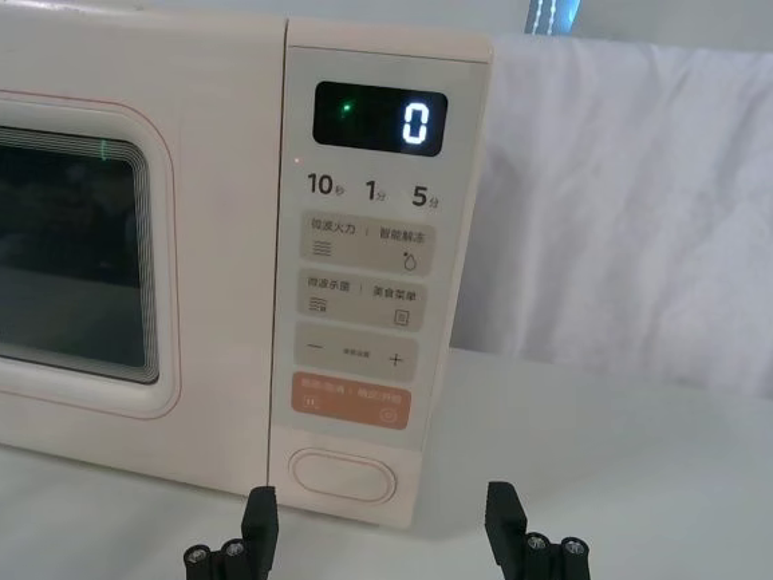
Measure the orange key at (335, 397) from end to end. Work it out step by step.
True size ~ 5.9 cm
Edge pixels: (292, 390), (409, 411)
Size in the image = sqrt((409 - 292)**2 + (411 - 390)**2) = 119 px
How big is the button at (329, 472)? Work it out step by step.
True size ~ 5.8 cm
Edge pixels: (288, 463), (395, 488)
Size in the image = sqrt((395 - 288)**2 + (488 - 463)**2) = 110 px
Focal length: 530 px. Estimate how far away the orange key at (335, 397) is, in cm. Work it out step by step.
Depth = focal length * true size / size in the image = 530 * 5.9 / 119 = 26.3 cm
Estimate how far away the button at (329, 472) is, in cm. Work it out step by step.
Depth = focal length * true size / size in the image = 530 * 5.8 / 110 = 27.9 cm
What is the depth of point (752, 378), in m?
0.58
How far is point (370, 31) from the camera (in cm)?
20.4
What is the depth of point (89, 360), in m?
0.29
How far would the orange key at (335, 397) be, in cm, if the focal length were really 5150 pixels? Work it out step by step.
Depth = focal length * true size / size in the image = 5150 * 5.9 / 119 = 255.3 cm
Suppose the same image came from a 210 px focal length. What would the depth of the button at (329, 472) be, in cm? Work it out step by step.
Depth = focal length * true size / size in the image = 210 * 5.8 / 110 = 11.1 cm
